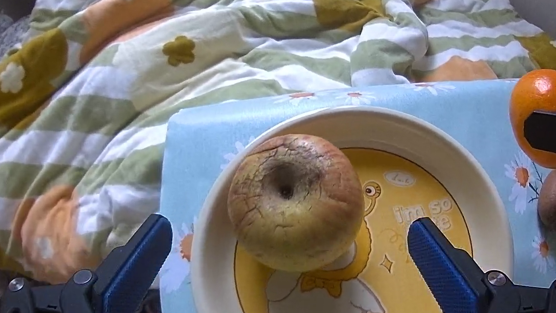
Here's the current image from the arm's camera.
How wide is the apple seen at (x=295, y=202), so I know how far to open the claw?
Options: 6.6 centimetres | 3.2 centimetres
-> 6.6 centimetres
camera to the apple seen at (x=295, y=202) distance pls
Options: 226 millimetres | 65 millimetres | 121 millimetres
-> 121 millimetres
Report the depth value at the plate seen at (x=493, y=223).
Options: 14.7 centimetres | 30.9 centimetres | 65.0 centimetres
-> 14.7 centimetres
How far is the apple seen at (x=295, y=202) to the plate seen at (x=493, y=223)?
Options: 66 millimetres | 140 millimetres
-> 140 millimetres
